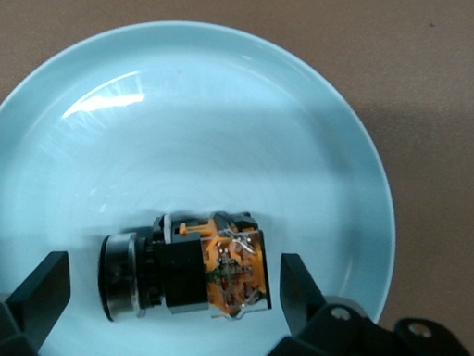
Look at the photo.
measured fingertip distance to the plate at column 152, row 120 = 71 millimeters
